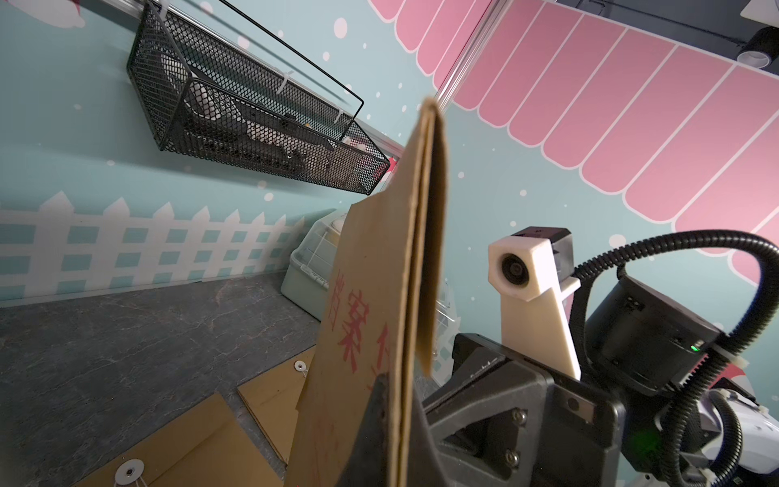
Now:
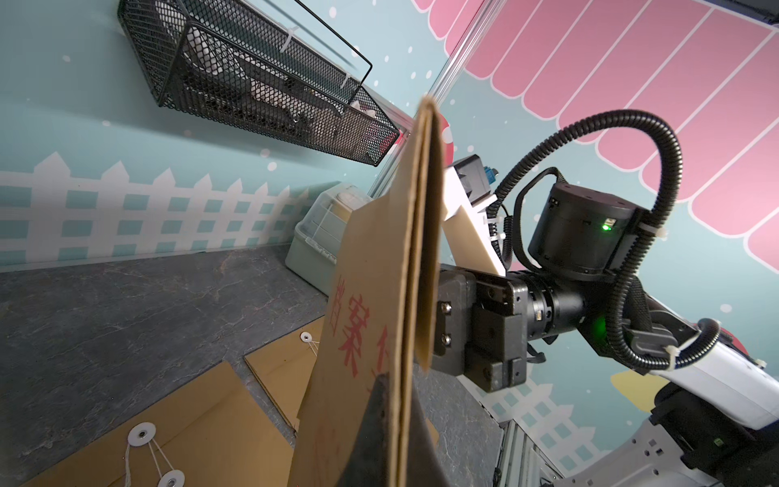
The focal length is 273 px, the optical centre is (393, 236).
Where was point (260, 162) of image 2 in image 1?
[257, 193]
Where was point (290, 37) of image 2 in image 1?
[285, 80]
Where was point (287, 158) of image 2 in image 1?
[283, 188]
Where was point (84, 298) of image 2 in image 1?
[79, 331]
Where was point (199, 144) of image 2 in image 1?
[199, 178]
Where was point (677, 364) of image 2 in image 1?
moved
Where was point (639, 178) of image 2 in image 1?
[623, 200]
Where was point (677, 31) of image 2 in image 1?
[647, 65]
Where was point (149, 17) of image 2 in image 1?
[155, 72]
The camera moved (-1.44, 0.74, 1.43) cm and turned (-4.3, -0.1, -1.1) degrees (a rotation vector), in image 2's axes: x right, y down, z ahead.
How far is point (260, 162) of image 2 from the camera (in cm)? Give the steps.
In image 1: (257, 193)
Lens distortion: small
Without the rotation = (257, 193) rotated by (4.3, 0.1, 1.1) degrees = (257, 169)
Shift in y = 169 - 162 = 7 px, too small to triangulate
Depth by eye ≈ 57.4 cm
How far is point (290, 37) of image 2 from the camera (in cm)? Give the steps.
In image 1: (285, 80)
Lens distortion: small, but non-square pixels can throw off triangulation
Depth by eye ≈ 42.3 cm
